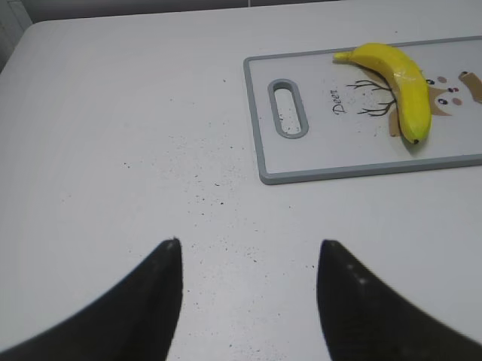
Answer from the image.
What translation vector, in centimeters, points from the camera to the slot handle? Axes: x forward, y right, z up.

47.8, 5.8, 7.7

